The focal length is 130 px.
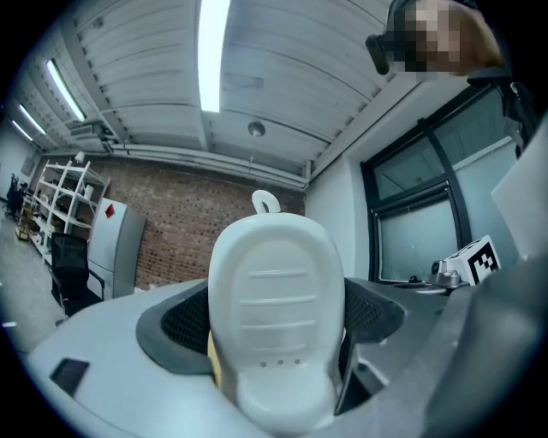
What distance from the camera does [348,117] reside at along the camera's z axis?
1.183 m

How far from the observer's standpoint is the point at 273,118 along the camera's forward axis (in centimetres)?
136.6

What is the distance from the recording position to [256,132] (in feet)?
3.787

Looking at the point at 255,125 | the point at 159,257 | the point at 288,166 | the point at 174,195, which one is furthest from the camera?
the point at 288,166

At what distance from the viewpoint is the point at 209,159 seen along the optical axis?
1709 mm

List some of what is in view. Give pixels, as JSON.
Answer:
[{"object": "white soap dish", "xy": [274, 275]}]

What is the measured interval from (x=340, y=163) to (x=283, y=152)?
889 mm

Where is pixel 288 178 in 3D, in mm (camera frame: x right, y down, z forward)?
(214, -641, 2009)

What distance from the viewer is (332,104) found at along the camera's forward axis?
1.082 m

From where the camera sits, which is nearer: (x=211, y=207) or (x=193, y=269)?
(x=193, y=269)

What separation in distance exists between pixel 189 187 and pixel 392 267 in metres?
2.865

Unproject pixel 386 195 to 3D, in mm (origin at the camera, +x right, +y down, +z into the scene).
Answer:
(1365, -283, 1297)

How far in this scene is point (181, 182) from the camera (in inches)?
70.35

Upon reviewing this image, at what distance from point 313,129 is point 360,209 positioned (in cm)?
115.2

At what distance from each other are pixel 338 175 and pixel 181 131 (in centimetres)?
244.2

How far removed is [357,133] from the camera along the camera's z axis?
116.8 cm

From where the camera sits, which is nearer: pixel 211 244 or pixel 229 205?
pixel 211 244

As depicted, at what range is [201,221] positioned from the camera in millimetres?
1773
